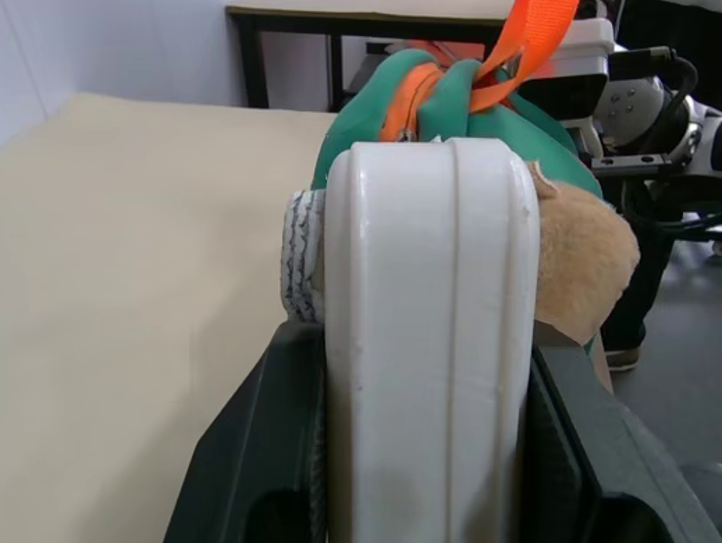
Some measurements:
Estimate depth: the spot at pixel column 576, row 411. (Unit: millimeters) About 62 millimeters.
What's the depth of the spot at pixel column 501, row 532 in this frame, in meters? About 0.067 meters.
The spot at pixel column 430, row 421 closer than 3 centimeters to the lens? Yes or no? No.
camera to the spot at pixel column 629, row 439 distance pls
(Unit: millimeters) About 59 millimeters.
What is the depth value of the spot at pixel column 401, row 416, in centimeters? About 6.7 centimeters.
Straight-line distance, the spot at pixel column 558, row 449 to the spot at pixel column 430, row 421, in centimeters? About 1.5 centimeters.
